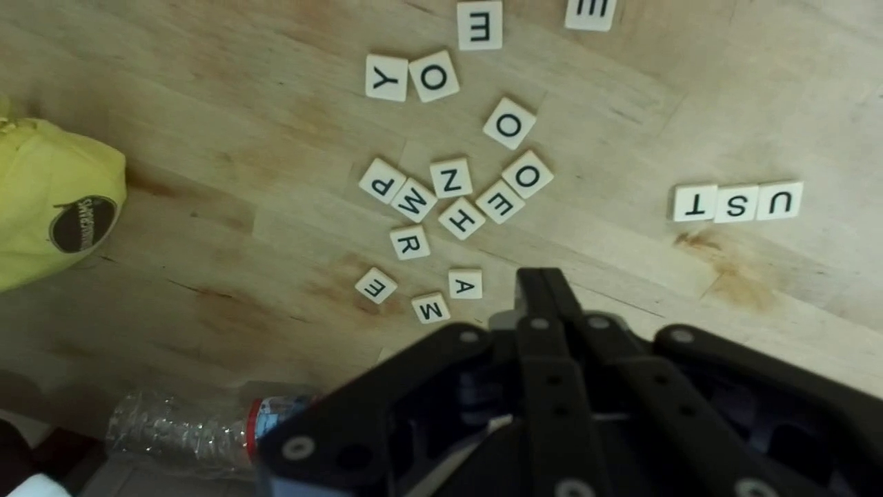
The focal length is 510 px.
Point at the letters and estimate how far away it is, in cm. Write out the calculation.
Position in the image: (463, 218)
Endpoints: (449, 231), (475, 206)
Size in pixels = sqrt((475 - 449)**2 + (231 - 206)**2) = 36 px
Actual size ~ 1.9 cm
Distance from the camera = focal length * actual size / size in pixels = 510 * 1.9 / 36 = 26.9 cm
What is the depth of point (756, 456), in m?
0.08
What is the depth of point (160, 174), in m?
0.28
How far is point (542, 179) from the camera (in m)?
0.25
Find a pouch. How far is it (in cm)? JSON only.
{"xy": [58, 197], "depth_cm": 23.5}
